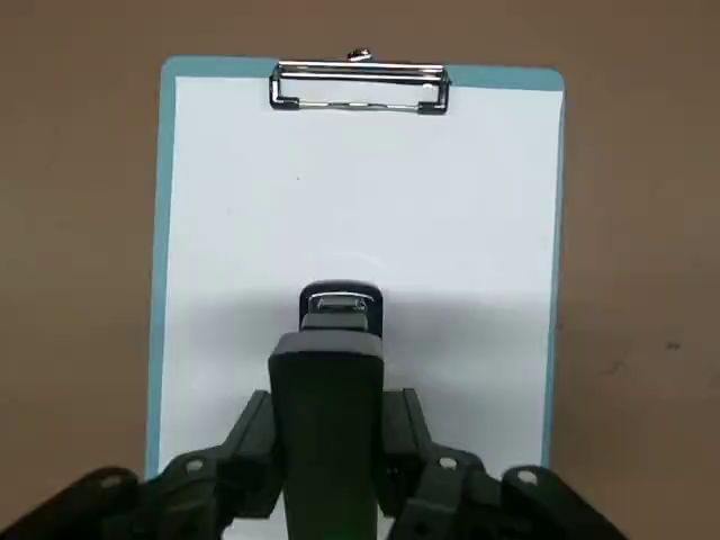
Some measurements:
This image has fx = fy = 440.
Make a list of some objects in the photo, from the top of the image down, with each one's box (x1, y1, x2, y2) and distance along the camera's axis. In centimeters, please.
blue clipboard: [145, 56, 565, 477], 23.8 cm
white paper sheet: [159, 78, 562, 474], 23.5 cm

